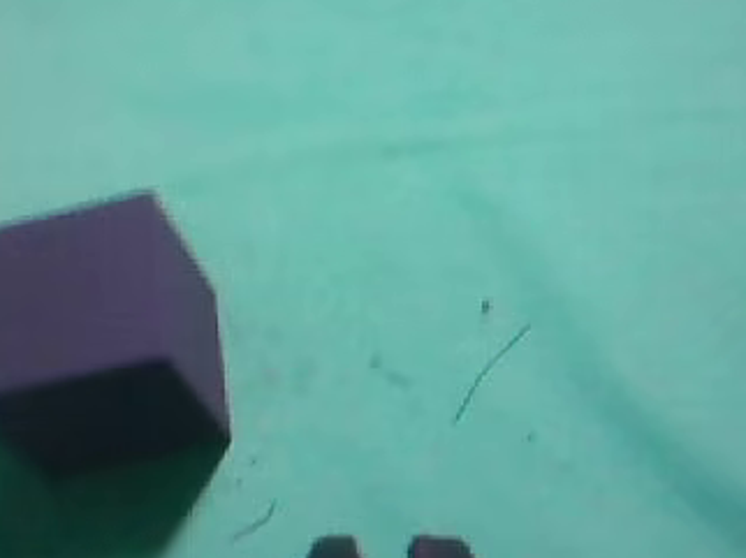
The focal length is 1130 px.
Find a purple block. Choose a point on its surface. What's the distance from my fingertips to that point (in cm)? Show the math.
Where the fingertips would meet: pixel (376, 527), depth ≈ 12.1 cm
Purple block: pixel (91, 353), depth ≈ 27.6 cm
Forward = object depth - fingertip depth = 27.6 - 12.1 = 15.5 cm
Right of the fingertips ≈ -7.1 cm
Down from the fingertips ≈ -1.0 cm
Total distance = sqrt(forward^2 + right^2 + down^2) = sqrt(15.5^2 + (-7.1)^2 + (-1.0)^2) = 17.1 cm
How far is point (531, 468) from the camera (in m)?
0.30
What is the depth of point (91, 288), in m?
0.29
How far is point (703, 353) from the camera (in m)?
0.31
